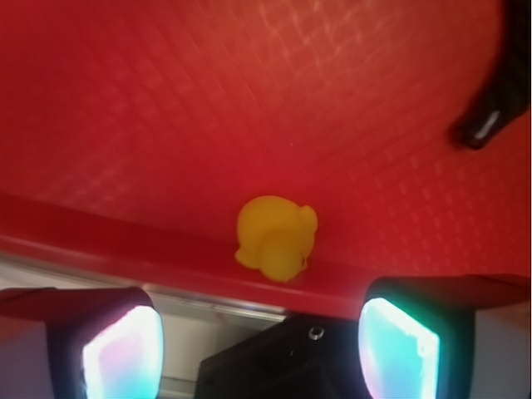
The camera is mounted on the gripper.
Question: Tell me how wide the bright yellow duck is. [cm]
Answer: Around 3.0 cm

